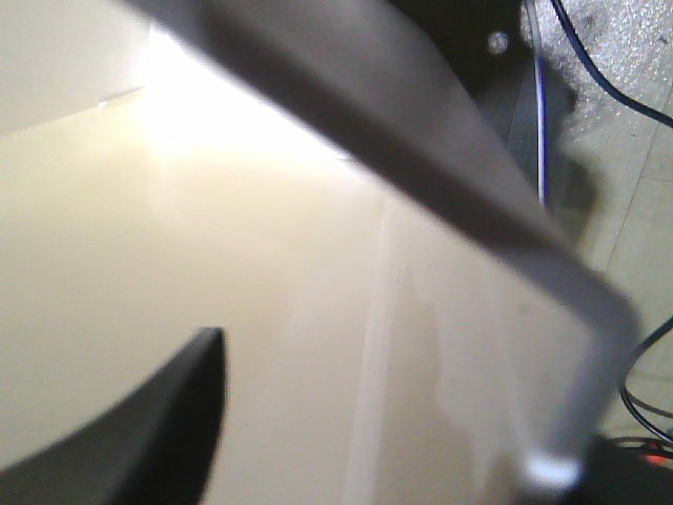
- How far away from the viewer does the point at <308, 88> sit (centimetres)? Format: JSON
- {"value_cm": 12.0}
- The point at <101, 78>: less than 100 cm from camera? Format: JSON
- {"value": true}
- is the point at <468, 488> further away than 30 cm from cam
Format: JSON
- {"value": false}
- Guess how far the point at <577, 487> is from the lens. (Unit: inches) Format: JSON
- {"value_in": 3.2}
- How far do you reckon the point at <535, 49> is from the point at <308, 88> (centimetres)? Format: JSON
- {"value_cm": 46.7}
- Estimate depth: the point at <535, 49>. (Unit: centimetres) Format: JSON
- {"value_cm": 51.4}
